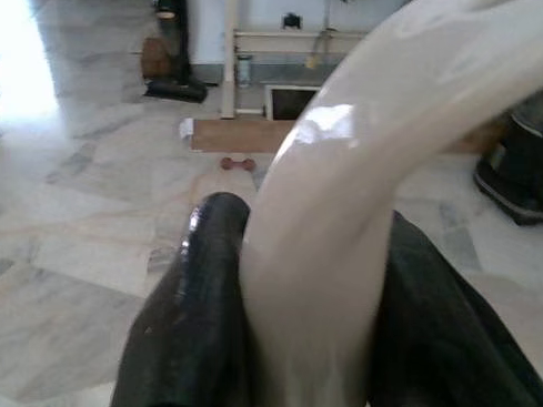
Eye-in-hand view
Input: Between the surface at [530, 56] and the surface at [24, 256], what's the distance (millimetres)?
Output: approx 1165 mm
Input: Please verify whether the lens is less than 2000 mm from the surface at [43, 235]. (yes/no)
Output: Yes.
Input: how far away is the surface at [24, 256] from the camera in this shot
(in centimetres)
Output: Maybe 103.4 cm.
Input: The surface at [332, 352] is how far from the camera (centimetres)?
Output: The surface at [332, 352] sits about 6.3 cm away.
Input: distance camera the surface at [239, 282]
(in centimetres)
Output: That's 6.3 cm.
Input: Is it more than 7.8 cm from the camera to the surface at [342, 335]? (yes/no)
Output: No.
